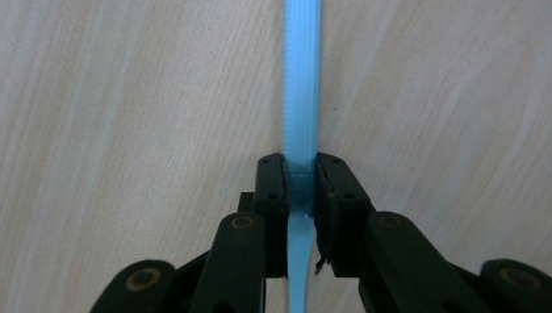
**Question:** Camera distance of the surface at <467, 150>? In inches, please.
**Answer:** 4.3 inches

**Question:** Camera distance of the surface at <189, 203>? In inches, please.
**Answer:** 4.6 inches

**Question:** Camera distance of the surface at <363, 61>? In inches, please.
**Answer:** 4.1 inches

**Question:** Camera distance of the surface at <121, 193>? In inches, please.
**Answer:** 4.6 inches

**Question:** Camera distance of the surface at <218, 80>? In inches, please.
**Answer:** 4.2 inches

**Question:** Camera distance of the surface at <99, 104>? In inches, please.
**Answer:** 4.3 inches

